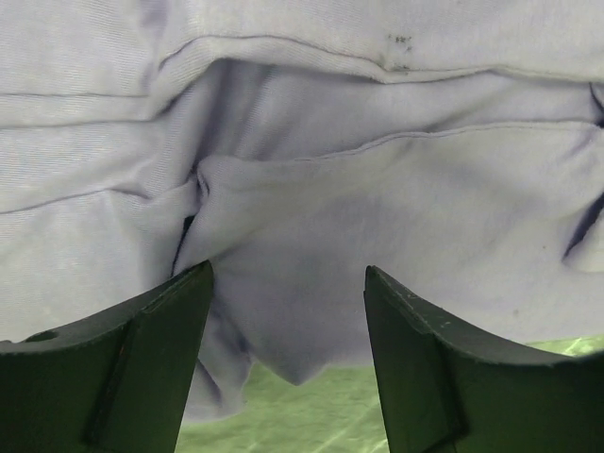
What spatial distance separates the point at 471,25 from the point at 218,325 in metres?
0.155

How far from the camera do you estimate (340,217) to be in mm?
157

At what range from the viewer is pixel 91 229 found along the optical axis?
0.135 m

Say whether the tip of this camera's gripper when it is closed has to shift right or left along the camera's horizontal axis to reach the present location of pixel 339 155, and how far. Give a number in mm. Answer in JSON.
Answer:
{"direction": "right", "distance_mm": 21}

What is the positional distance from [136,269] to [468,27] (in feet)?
0.505

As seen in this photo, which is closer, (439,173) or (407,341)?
(407,341)

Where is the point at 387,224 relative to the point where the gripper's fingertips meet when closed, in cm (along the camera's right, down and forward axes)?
(4.4, -2.0, 1.3)

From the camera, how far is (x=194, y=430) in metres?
0.185

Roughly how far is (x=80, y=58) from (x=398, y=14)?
0.107 metres

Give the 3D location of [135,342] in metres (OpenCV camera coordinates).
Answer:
(-0.038, 0.026, 0.085)

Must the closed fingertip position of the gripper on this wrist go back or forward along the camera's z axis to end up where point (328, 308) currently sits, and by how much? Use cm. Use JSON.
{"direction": "forward", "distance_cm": 2.1}

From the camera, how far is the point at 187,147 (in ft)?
0.430

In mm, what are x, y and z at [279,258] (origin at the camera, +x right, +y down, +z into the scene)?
(-9, 12, 158)

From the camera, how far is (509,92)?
0.497 ft

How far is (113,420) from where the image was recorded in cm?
7.6

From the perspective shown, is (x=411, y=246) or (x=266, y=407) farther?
(x=266, y=407)

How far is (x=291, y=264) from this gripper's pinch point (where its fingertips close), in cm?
1.1

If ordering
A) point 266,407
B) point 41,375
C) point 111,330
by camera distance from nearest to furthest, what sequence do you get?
point 41,375 < point 111,330 < point 266,407

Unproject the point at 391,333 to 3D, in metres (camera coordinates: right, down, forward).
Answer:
(0.026, 0.030, 0.107)

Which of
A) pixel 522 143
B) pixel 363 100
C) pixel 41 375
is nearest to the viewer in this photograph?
pixel 41 375

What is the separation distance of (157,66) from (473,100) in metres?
0.120

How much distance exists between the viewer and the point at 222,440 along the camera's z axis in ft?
0.626

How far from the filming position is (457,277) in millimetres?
181

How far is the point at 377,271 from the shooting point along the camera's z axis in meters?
0.136

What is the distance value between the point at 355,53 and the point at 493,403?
11.5 cm

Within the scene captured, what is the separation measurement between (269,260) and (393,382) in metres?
0.073

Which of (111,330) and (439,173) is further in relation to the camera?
(439,173)
